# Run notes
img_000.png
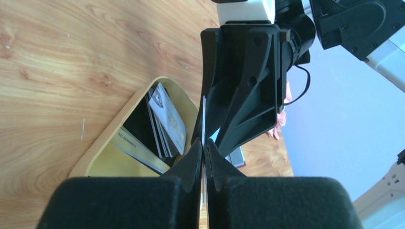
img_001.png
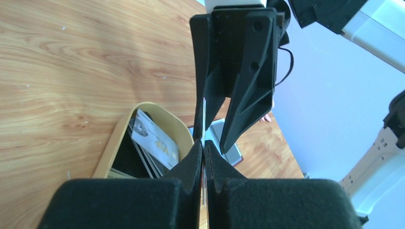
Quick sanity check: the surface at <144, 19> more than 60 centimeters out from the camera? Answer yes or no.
no

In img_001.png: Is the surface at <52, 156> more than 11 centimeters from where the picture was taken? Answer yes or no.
yes

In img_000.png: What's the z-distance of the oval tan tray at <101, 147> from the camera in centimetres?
approx. 17 centimeters

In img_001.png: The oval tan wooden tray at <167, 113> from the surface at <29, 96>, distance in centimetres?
approx. 15 centimeters

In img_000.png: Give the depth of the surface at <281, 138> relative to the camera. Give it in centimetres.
approx. 77 centimeters

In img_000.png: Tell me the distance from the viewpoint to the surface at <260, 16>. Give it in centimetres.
approx. 18 centimeters

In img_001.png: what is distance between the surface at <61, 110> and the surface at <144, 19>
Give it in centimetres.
approx. 28 centimeters

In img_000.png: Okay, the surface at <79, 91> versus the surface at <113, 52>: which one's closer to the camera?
the surface at <79, 91>

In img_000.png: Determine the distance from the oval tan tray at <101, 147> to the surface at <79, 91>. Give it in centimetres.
approx. 8 centimeters

